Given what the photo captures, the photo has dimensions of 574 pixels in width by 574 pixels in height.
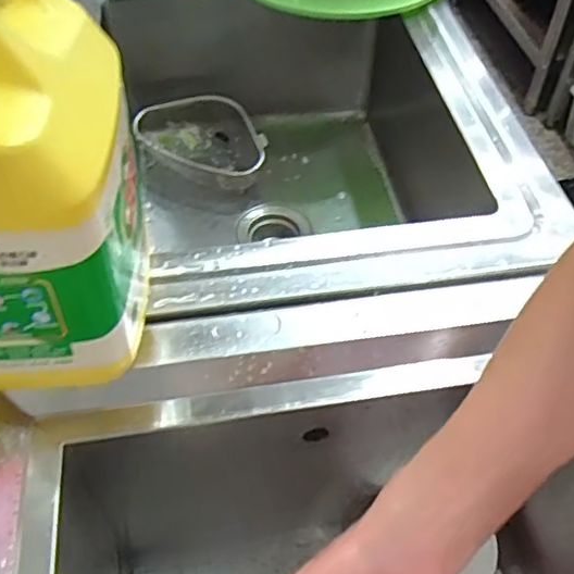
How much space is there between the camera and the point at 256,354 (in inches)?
20.85

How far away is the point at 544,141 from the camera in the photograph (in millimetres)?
2002

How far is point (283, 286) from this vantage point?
574 millimetres

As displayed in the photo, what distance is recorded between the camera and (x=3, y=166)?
1.106 ft

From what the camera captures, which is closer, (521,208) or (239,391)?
(239,391)

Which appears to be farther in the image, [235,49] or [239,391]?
[235,49]

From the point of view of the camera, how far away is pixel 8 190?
1.138ft

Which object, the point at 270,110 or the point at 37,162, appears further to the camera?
the point at 270,110

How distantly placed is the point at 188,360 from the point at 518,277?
30.3 centimetres

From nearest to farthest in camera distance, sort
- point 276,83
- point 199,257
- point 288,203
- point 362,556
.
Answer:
1. point 362,556
2. point 199,257
3. point 288,203
4. point 276,83

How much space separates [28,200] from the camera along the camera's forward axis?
1.159 feet

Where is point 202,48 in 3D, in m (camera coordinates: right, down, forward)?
(-0.134, -0.381, 1.033)

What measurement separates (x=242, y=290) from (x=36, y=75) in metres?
0.258

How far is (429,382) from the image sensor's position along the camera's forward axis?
535 millimetres

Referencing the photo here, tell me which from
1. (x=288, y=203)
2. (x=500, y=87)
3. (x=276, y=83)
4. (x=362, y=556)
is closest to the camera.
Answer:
(x=362, y=556)

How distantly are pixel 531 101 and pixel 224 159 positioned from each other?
1.413 metres

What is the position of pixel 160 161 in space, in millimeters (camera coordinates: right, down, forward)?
(-203, -201, 1038)

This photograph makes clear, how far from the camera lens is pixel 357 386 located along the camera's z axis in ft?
1.744

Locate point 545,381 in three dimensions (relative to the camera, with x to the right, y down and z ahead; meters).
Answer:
(0.136, 0.049, 0.337)

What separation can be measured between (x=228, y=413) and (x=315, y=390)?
73 millimetres

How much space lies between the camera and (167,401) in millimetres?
519

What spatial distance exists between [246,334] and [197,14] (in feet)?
2.093

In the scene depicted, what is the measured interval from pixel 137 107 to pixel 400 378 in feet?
2.211
